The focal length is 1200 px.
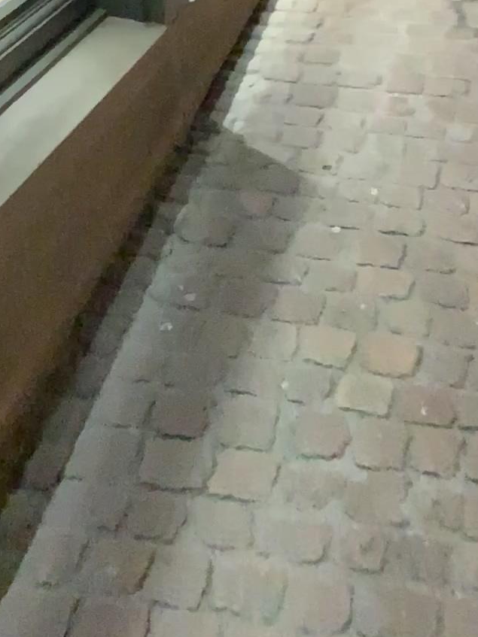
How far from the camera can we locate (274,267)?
7.16 feet

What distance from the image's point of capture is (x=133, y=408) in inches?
74.4

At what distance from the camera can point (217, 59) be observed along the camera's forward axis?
2.79 m

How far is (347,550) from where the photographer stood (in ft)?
5.40

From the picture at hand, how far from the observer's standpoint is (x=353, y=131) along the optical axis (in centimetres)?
260

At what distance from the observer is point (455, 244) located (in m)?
2.22

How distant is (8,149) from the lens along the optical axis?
6.11 feet

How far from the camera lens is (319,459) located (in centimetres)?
179

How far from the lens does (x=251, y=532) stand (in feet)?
5.50
